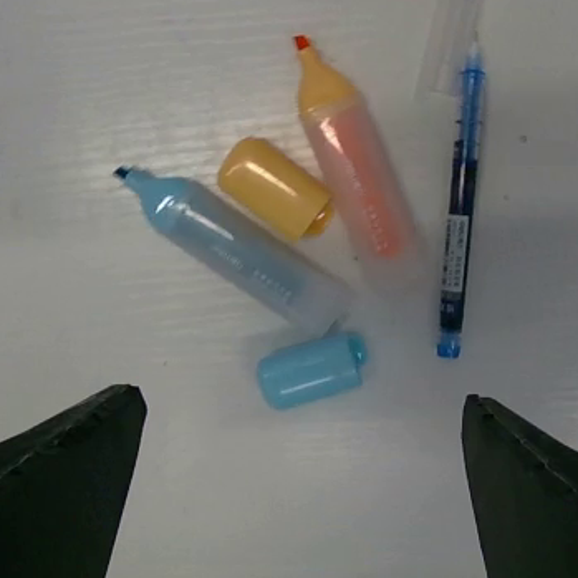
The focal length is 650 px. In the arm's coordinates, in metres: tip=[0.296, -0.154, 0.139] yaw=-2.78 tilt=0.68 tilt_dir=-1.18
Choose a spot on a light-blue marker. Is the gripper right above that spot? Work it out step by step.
Light-blue marker: at (216, 234)
Going straight down, the gripper lands at: (317, 317)
Error right in the picture ≈ -0.039 m
Error up in the picture ≈ 0.033 m
Picture right, in the arm's axes = (cos(yaw), sin(yaw)) = (cos(-2.78), sin(-2.78)) = (-0.935, -0.354)
Picture up, in the arm's axes = (-sin(yaw), cos(yaw)) = (0.354, -0.935)
Move = error right × picture right + error up × picture up = -0.039 × (-0.935, -0.354) + 0.033 × (0.354, -0.935) = (0.048, -0.017) m
Goal = tip + move = (0.296, -0.154) + (0.048, -0.017) = (0.344, -0.171) m
Length of the move = √(0.048² + (-0.017)²) = 0.051 m
Lined up (within 0.02 m)? 0.051 ≥ 0.02, so no
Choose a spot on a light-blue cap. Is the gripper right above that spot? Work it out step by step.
Light-blue cap: at (300, 375)
Going straight down, the gripper lands at: (317, 317)
Error right in the picture ≈ -0.006 m
Error up in the picture ≈ -0.022 m
Picture right, in the arm's axes = (cos(yaw), sin(yaw)) = (cos(-2.78), sin(-2.78)) = (-0.935, -0.354)
Picture up, in the arm's axes = (-sin(yaw), cos(yaw)) = (0.354, -0.935)
Move = error right × picture right + error up × picture up = -0.006 × (-0.935, -0.354) + (-0.022) × (0.354, -0.935) = (-0.002, 0.023) m
Goal = tip + move = (0.296, -0.154) + (-0.002, 0.023) = (0.294, -0.131) m
Length of the move = √((-0.002)² + 0.023²) = 0.023 m
Lined up (within 0.02 m)? 0.023 ≥ 0.02, so no
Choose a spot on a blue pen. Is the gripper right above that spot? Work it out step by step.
Blue pen: at (474, 78)
Going straight down, the gripper lands at: (317, 317)
Error right in the picture ≈ 0.058 m
Error up in the picture ≈ 0.090 m
Picture right, in the arm's axes = (cos(yaw), sin(yaw)) = (cos(-2.78), sin(-2.78)) = (-0.935, -0.354)
Picture up, in the arm's axes = (-sin(yaw), cos(yaw)) = (0.354, -0.935)
Move = error right × picture right + error up × picture up = 0.058 × (-0.935, -0.354) + 0.090 × (0.354, -0.935) = (-0.022, -0.105) m
Goal = tip + move = (0.296, -0.154) + (-0.022, -0.105) = (0.274, -0.259) m
Length of the move = √((-0.022)² + (-0.105)²) = 0.107 m
Lined up (within 0.02 m)? 0.107 ≥ 0.02, so no
